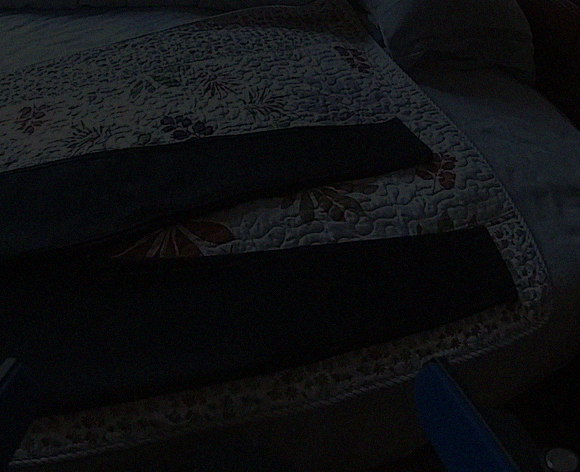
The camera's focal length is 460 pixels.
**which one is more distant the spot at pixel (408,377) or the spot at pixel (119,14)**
spot at pixel (119,14)

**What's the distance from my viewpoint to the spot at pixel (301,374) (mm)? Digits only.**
462

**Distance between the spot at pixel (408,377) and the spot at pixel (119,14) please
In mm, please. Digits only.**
1017

